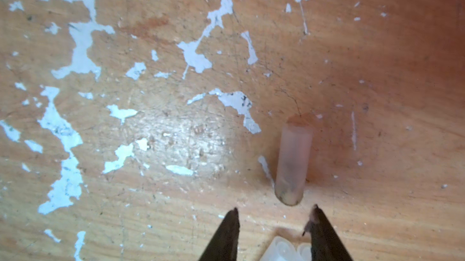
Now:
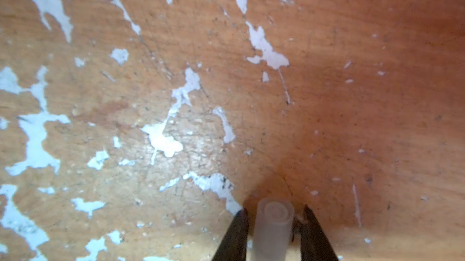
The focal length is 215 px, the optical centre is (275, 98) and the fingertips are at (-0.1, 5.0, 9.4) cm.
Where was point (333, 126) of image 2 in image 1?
[340, 58]
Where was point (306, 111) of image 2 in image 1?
[319, 42]
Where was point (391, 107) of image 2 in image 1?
[389, 45]
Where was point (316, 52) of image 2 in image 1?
out of view
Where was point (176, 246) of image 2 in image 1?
[196, 156]
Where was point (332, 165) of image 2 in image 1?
[336, 93]
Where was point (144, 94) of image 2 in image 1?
[184, 13]
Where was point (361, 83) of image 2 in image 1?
[366, 21]
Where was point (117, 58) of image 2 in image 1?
out of view
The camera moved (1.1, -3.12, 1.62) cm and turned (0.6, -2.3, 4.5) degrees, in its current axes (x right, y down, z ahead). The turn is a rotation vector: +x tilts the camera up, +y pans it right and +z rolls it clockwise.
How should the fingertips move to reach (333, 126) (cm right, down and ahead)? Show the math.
In image 1: (340, 58)
Lens distortion: small
Corrected for the turn = (340, 58) rotated by (-0.6, 2.3, -4.5) degrees = (346, 54)
Shift in y = 54 − 126 = -72 px
Pixels from centre = 54 − 98 = -44 px
Depth = (focal length × move down − pixels from centre × move ahead) ÷ shift = (215 × (-3.12) − (-44) × 1.62) ÷ (-72) = (-670.8 − (-71.28)) ÷ (-72) = -599.52 ÷ (-72) = 8.3 cm
Right of the camera = (x − centre x) × depth ÷ focal length = (333 − 275) × 8.3 ÷ 215 = 2.2 cm
Down from the camera = (y − centre y) × depth ÷ focal length = (126 − 98) × 8.3 ÷ 215 = 1.1 cm
From the fingertips = (right, down, depth) − fingertips = (2.2, 1.1, 8.3) − (-0.1, 5.0, 9.4) = (2.3, -3.9, -1.1) cm
Between the fingers? no
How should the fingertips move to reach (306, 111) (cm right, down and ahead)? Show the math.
In image 1: (319, 42)
Lens distortion: small
Corrected for the turn = (319, 42) rotated by (-0.6, 2.3, -4.5) degrees = (323, 40)
Shift in y = 40 − 111 = -71 px
Pixels from centre = 40 − 98 = -58 px
Depth = (focal length × move down − pixels from centre × move ahead) ÷ shift = (215 × (-3.12) − (-58) × 1.62) ÷ (-71) = (-670.8 − (-93.96)) ÷ (-71) = -576.84 ÷ (-71) = 8.1 cm
Right of the camera = (x − centre x) × depth ÷ focal length = (306 − 275) × 8.1 ÷ 215 = 1.2 cm
Down from the camera = (y − centre y) × depth ÷ focal length = (111 − 98) × 8.1 ÷ 215 = 0.5 cm
From the fingertips = (right, down, depth) − fingertips = (1.2, 0.5, 8.1) − (-0.1, 5.0, 9.4) = (1.3, -4.5, -1.3) cm
Between the fingers? no
